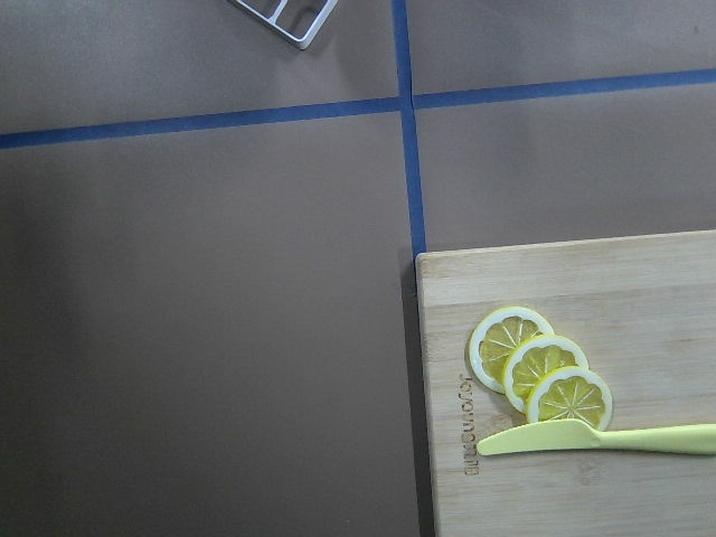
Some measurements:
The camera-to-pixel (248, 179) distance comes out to 37.1 cm.
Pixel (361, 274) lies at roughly 37.2 cm from the camera.
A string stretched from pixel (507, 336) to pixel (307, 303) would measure 14.1 cm.
